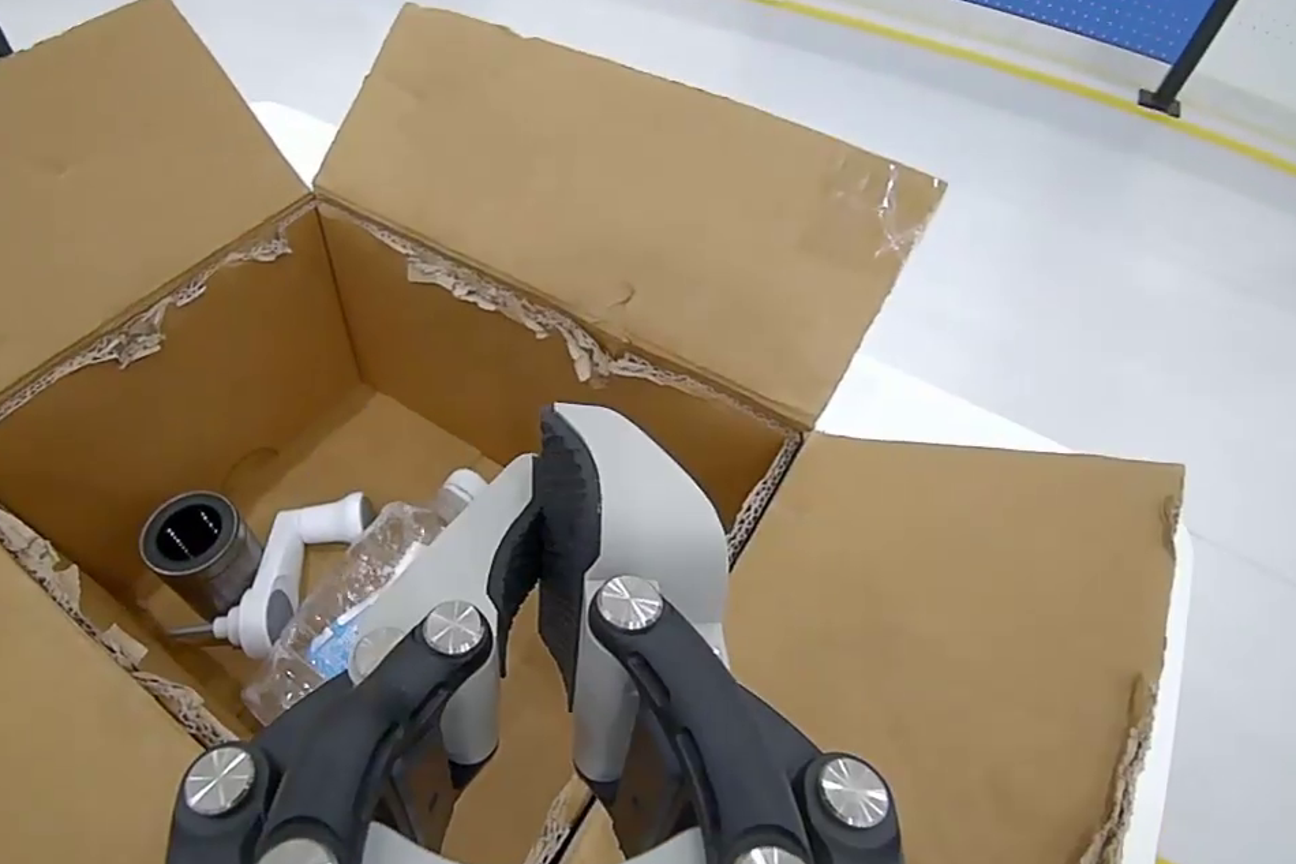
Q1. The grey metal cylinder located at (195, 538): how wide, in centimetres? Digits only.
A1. 6.2

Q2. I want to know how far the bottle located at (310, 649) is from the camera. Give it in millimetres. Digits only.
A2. 339

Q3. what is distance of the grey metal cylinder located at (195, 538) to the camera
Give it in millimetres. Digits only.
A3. 364

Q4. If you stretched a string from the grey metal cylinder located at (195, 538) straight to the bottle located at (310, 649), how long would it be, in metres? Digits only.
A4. 0.092

